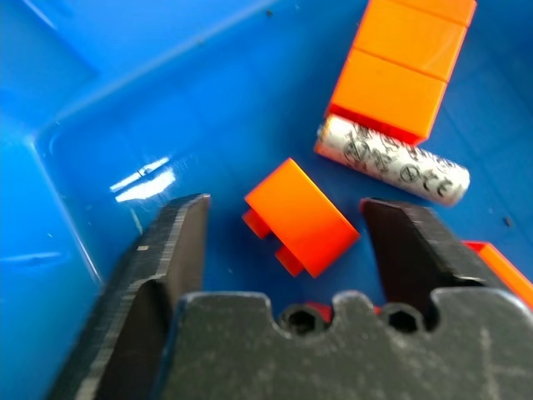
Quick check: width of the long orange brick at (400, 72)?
21 millimeters

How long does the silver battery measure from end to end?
48 millimeters

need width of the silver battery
13 millimeters

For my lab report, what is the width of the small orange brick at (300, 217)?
19 millimeters

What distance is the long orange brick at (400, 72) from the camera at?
100 millimeters

